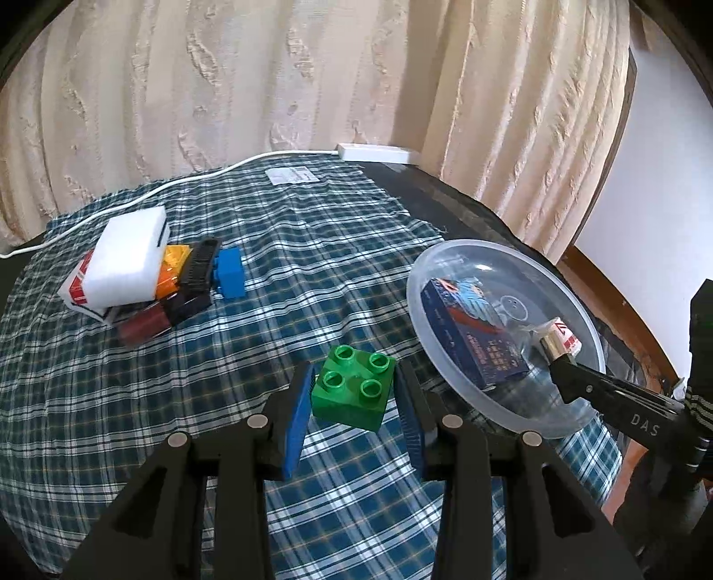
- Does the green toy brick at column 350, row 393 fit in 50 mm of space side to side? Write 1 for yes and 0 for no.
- 1
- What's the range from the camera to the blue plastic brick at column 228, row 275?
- Approx. 206 mm.
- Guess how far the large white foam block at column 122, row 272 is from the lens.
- Approx. 132 mm.
